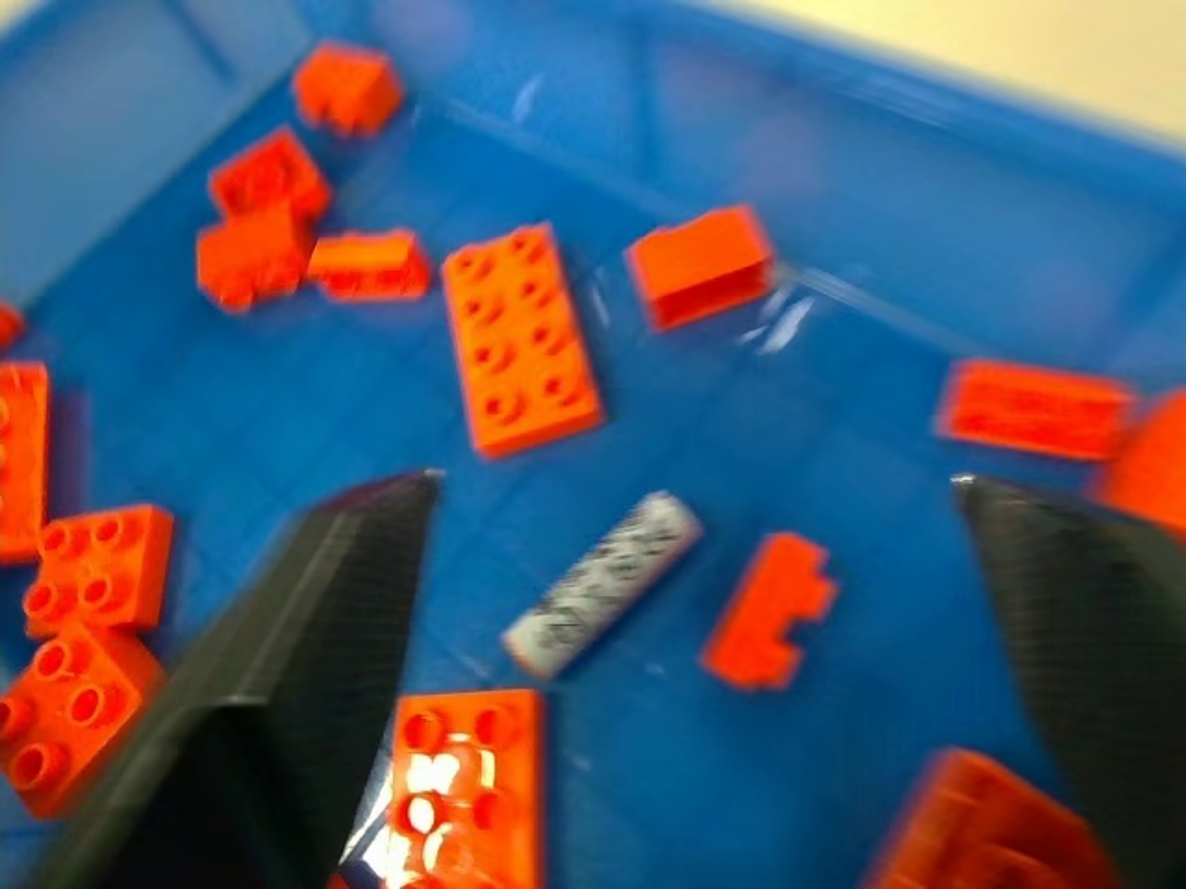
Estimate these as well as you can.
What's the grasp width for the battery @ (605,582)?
1.6 centimeters
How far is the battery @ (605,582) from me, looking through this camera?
15.8 centimeters
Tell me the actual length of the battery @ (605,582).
5.0 centimeters
